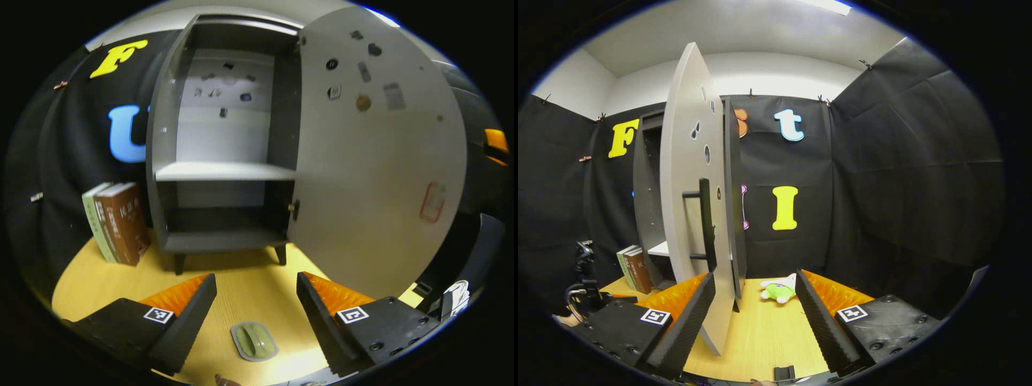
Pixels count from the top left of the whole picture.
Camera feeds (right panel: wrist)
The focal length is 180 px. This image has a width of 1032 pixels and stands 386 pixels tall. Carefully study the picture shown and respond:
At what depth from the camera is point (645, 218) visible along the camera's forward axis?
51.4 cm

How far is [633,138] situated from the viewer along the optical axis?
757mm

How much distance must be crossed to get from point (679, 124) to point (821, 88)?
143.2cm

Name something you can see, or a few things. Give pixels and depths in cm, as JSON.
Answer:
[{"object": "handle", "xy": [704, 220], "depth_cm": 18.0}]

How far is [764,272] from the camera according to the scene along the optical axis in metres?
1.044

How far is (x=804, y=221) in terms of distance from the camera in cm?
108.4

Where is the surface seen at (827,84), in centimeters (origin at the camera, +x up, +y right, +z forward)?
(105.9, 50.0, 117.6)

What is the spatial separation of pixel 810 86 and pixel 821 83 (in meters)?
0.131

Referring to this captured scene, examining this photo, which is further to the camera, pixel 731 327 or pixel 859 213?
pixel 859 213

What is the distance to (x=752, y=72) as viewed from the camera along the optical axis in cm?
107.6

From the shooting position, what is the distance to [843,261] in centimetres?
96.6

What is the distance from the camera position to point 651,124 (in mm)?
484

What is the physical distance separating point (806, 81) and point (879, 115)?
83.4 cm

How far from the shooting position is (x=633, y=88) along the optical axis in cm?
83.6

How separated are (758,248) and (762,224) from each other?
18.2 cm

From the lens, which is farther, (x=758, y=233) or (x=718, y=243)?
(x=758, y=233)

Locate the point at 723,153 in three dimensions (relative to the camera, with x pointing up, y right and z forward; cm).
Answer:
(14.0, -15.7, 50.2)

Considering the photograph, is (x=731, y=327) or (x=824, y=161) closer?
(x=731, y=327)
